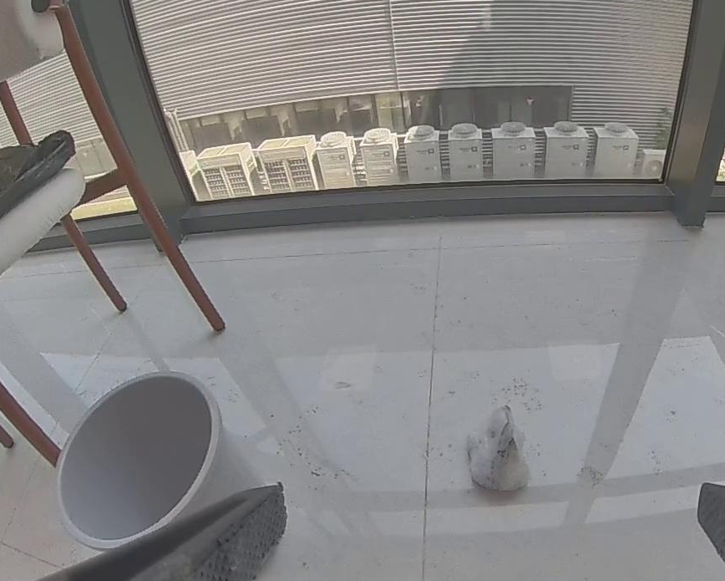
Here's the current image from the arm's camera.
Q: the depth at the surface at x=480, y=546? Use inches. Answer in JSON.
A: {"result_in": 20.4}
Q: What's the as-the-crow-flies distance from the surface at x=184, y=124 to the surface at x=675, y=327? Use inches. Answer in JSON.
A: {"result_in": 53.1}
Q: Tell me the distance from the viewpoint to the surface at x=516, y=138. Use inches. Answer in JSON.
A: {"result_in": 40.6}
